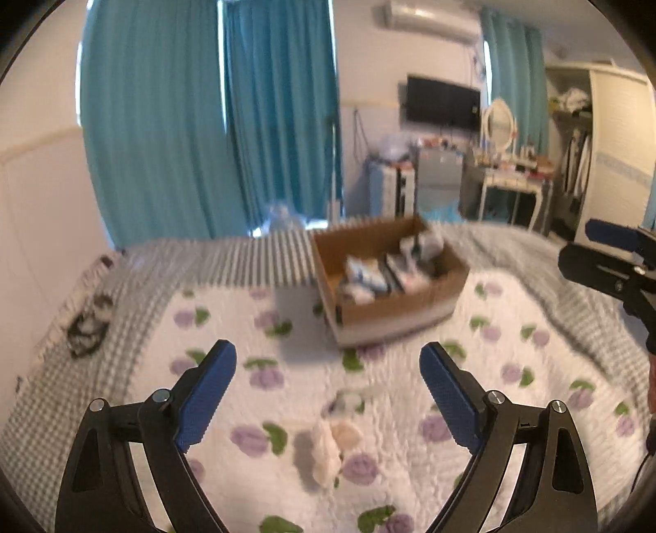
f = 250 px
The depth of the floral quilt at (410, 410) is 0.285 metres.
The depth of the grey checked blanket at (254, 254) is 0.593 metres.
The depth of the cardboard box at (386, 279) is 0.420 metres.
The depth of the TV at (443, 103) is 1.577 metres.
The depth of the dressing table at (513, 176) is 1.542 metres.
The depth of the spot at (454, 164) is 1.595 metres.
